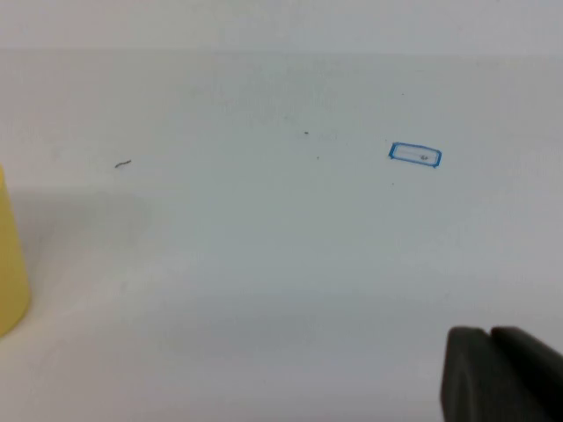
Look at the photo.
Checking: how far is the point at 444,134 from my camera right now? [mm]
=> 436 mm.
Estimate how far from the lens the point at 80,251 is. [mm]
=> 327 mm.
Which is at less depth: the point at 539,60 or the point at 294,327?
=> The point at 294,327.
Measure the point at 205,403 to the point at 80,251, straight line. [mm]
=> 129 mm.
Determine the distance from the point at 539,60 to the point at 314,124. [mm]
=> 260 mm.
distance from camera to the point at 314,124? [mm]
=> 439 mm.
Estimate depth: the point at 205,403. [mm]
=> 259 mm.
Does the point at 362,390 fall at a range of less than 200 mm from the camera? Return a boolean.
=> False
